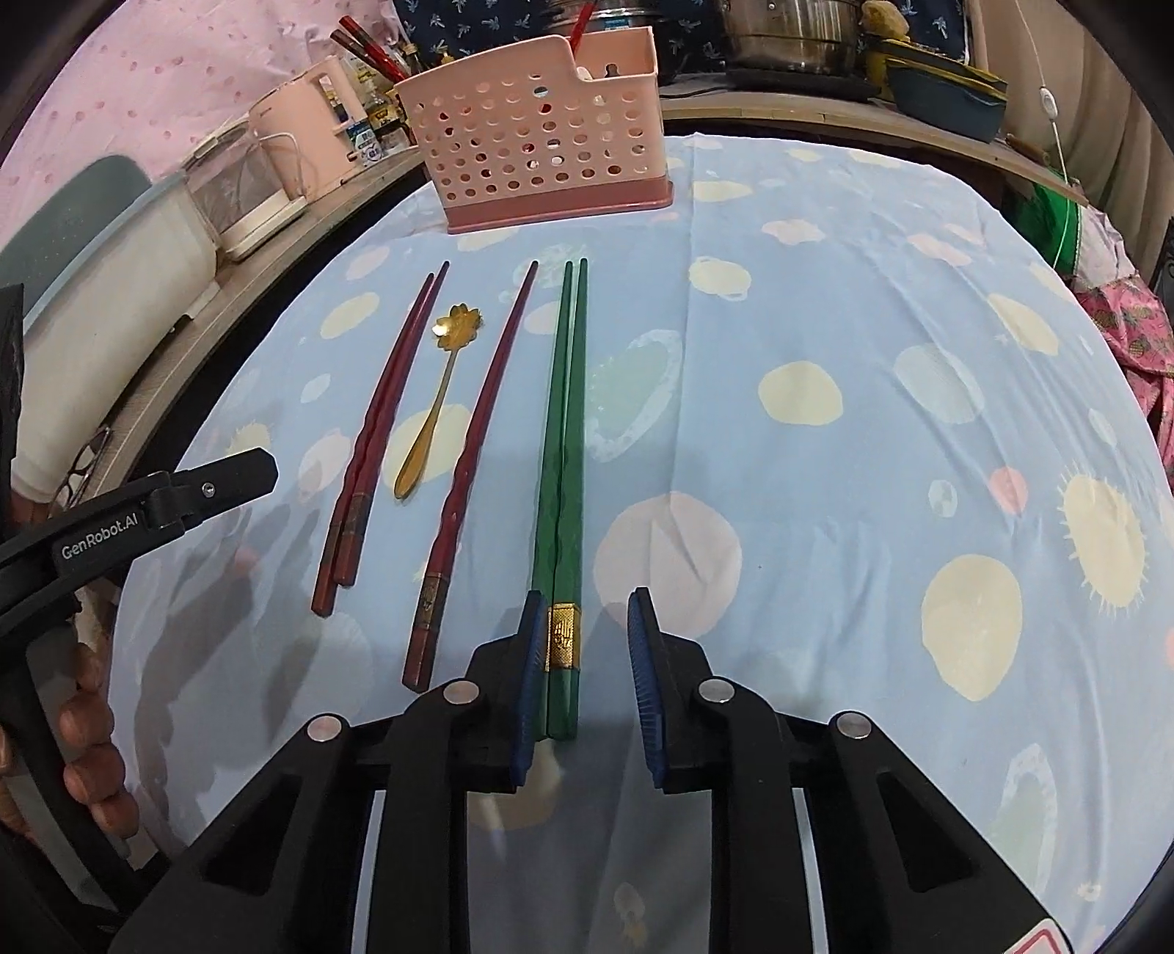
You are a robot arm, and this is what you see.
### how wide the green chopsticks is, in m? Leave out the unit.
0.016

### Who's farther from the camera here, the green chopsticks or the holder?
holder

